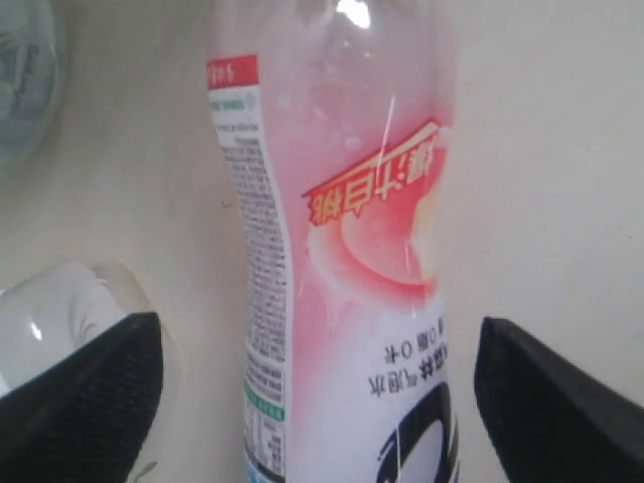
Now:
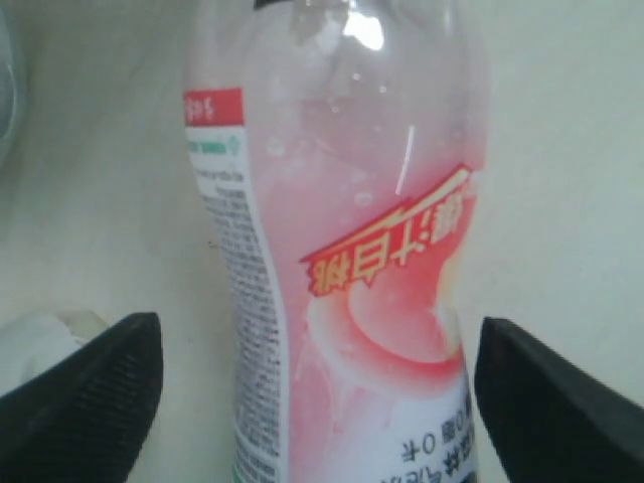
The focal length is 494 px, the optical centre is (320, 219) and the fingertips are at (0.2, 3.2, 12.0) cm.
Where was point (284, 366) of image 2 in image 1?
[289, 286]
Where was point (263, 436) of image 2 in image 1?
[271, 346]
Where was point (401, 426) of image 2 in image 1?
[384, 333]
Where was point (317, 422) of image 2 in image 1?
[316, 331]
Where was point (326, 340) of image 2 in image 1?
[323, 262]
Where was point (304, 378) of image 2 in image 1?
[305, 295]
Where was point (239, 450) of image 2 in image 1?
[251, 363]
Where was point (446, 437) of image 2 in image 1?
[421, 346]
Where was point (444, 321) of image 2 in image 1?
[419, 249]
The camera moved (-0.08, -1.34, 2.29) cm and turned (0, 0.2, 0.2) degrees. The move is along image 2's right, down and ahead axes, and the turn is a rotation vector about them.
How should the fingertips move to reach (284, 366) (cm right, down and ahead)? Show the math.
In image 1: (289, 286)
Lens distortion: small
Without the rotation = (289, 286) rotated by (0, -0.2, -0.2) degrees = (288, 286)
Parallax in y = 286 − 366 = -80 px
Pixels from centre = 286 − 219 = 67 px
Depth = (focal length × move down − pixels from centre × move ahead) ÷ parallax = (494 × (-1.34) − 67 × 2.29) ÷ (-80) = (-661.96 − 153.43) ÷ (-80) = -815.39 ÷ (-80) = 10.2 cm
Right of the camera = (x − centre x) × depth ÷ focal length = (284 − 320) × 10.2 ÷ 494 = -0.7 cm
Down from the camera = (y − centre y) × depth ÷ focal length = (366 − 219) × 10.2 ÷ 494 = 3.0 cm
From the fingertips = (right, down, depth) − fingertips = (-0.7, 3.0, 10.2) − (0.2, 3.2, 12.0) = (-0.9, -0.2, -1.8) cm
Is that point where the fingertips would close? yes
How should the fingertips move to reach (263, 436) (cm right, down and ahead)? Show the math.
In image 1: (271, 346)
Lens distortion: small
Without the rotation = (271, 346) rotated by (0, -0.2, -0.2) degrees = (270, 346)
Parallax in y = 346 − 436 = -90 px
Pixels from centre = 346 − 219 = 127 px
Depth = (focal length × move down − pixels from centre × move ahead) ÷ parallax = (494 × (-1.34) − 127 × 2.29) ÷ (-90) = (-661.96 − 290.83) ÷ (-90) = -952.79 ÷ (-90) = 10.6 cm
Right of the camera = (x − centre x) × depth ÷ focal length = (263 − 320) × 10.6 ÷ 494 = -1.2 cm
Down from the camera = (y − centre y) × depth ÷ focal length = (436 − 219) × 10.6 ÷ 494 = 4.7 cm
From the fingertips = (right, down, depth) − fingertips = (-1.2, 4.7, 10.6) − (0.2, 3.2, 12.0) = (-1.4, 1.5, -1.4) cm
Is that point where the fingertips would close? yes
